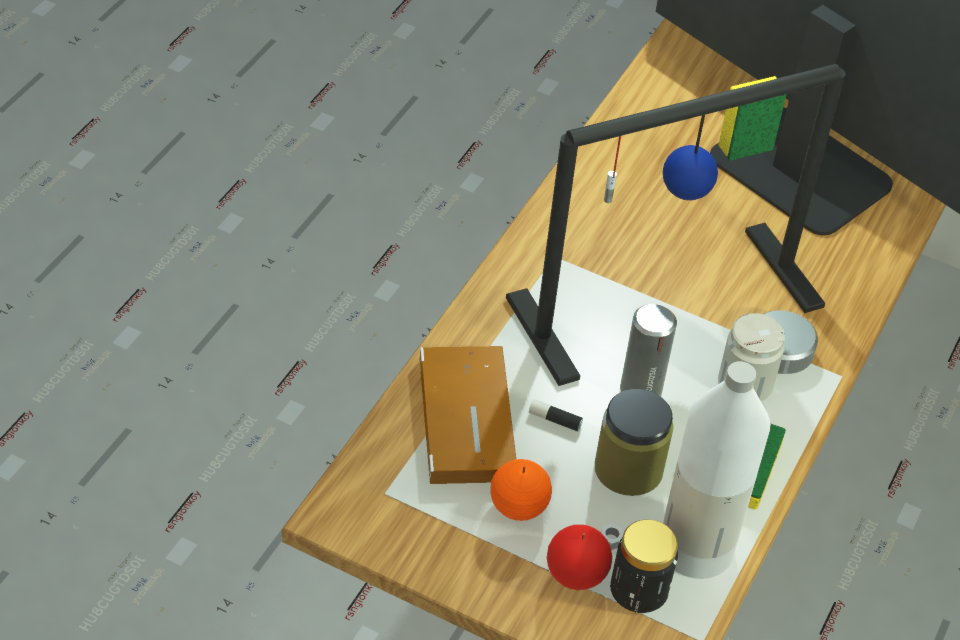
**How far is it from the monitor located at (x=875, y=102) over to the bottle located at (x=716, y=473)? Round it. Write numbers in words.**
Two feet

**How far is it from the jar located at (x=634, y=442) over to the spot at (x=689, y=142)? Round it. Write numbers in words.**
Two feet

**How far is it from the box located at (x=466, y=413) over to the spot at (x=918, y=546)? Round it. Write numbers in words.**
Four feet

